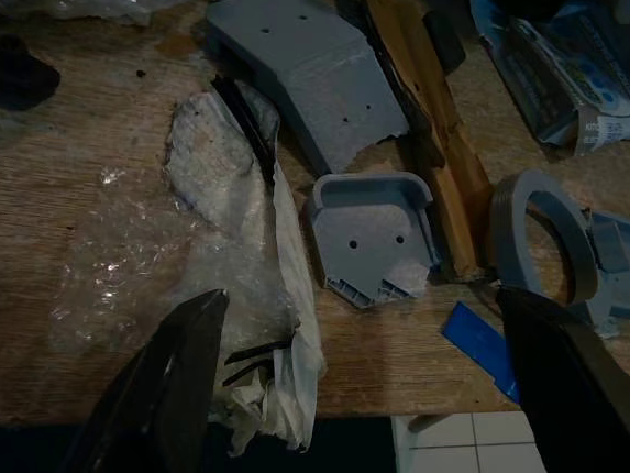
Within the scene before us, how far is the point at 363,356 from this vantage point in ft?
0.479

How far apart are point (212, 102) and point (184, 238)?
0.051 m

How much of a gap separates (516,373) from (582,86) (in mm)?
193

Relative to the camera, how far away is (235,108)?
15.5cm

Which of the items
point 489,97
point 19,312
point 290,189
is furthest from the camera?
point 489,97

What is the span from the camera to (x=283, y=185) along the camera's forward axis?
14.5 cm

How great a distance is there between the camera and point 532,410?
0.085m

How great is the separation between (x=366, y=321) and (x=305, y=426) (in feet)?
0.143

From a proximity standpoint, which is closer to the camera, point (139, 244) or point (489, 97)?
point (139, 244)

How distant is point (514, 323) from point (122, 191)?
113 mm

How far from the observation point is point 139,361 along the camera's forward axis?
3.04 inches

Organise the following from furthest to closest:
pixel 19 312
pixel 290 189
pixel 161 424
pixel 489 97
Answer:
pixel 489 97 → pixel 290 189 → pixel 19 312 → pixel 161 424

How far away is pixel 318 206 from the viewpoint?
0.145 metres

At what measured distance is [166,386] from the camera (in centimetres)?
7.2

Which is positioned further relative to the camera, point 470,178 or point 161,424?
point 470,178

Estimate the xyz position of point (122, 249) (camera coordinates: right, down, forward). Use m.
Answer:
(-0.054, 0.004, 0.129)

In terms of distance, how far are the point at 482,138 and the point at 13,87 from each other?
179 millimetres

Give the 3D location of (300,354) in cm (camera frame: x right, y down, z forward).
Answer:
(-0.4, 3.3, 12.5)

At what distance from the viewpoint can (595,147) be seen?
0.705 ft

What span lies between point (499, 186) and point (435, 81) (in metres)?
0.055

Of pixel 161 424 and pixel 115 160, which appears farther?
pixel 115 160

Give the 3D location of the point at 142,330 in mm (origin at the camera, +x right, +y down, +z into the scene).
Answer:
(-47, 26, 123)

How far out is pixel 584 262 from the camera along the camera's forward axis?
7.32 inches
